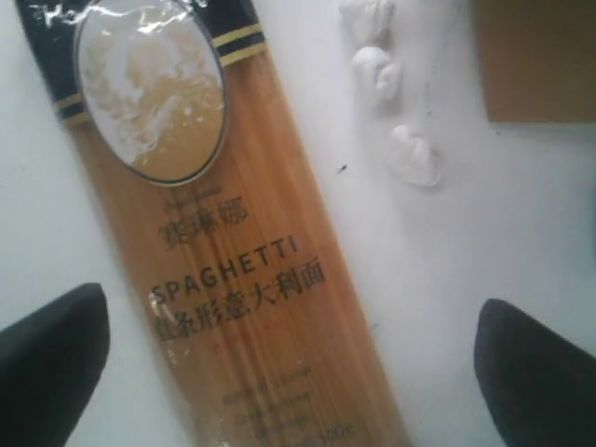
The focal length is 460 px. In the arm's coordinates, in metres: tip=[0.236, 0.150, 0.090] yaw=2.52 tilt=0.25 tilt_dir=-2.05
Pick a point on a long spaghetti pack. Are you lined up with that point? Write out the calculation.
Long spaghetti pack: pixel (242, 278)
Where the gripper would land: (298, 269)
Error right in the image ≈ -0.022 m
Error up in the image ≈ -0.004 m
Image right, in the arm's axes = (cos(yaw), sin(yaw)) = (cos(2.52), sin(2.52)) = (-0.813, 0.582)
Image up, in the arm's axes = (-sin(yaw), cos(yaw)) = (-0.582, -0.813)
Move = error right × image right + error up × image up = -0.022 × (-0.813, 0.582) + (-0.004) × (-0.582, -0.813) = (0.020, -0.010) m
Goal = tip + move = (0.236, 0.150) + (0.020, -0.010) = (0.256, 0.140) m
Distance to move = √(0.020² + (-0.010)²) = 0.022 m
Lined up (within 0.02 m)? 0.022 ≥ 0.02, so no
